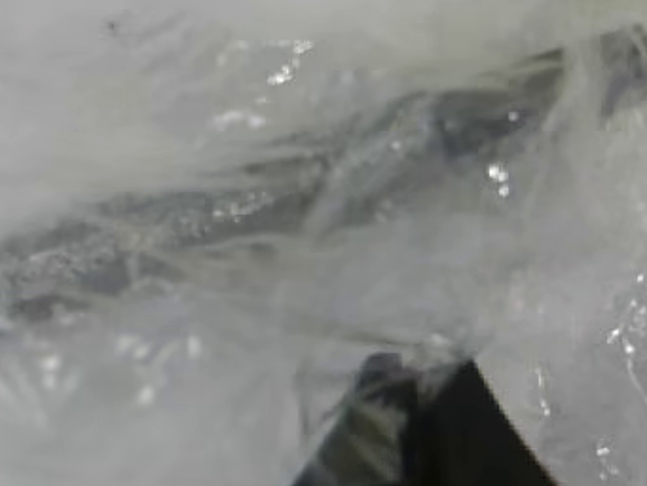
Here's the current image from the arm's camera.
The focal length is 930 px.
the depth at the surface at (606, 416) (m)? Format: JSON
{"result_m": 0.145}
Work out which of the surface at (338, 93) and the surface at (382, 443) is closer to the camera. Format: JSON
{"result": "surface at (382, 443)"}
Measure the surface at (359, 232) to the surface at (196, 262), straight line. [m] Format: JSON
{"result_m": 0.026}
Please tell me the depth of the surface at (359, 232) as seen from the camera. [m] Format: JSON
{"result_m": 0.145}
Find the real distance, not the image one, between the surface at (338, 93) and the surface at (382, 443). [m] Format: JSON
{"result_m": 0.065}
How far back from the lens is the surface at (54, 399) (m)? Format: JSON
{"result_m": 0.156}
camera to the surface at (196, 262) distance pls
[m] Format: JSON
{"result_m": 0.149}
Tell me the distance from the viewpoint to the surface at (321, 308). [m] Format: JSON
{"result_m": 0.149}
